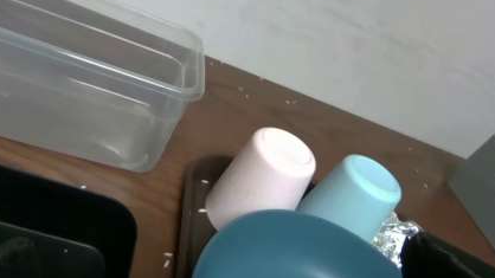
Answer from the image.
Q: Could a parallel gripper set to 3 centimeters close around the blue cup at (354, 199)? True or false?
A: false
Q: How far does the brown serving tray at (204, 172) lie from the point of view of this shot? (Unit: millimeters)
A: Estimated at 375 millimeters.
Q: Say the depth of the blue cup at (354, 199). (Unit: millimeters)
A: Estimated at 315 millimeters.
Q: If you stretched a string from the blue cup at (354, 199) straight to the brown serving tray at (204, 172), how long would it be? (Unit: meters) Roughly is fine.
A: That's roughly 0.14 meters.
